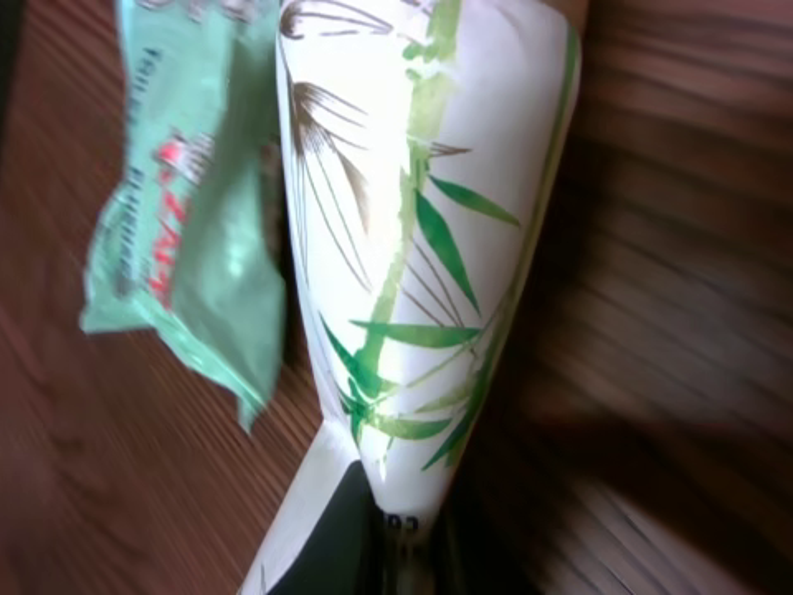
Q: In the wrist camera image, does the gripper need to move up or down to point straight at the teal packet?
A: Up.
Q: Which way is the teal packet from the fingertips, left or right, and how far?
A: 5.2 cm left.
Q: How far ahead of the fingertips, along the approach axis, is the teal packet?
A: Around 4.3 cm.
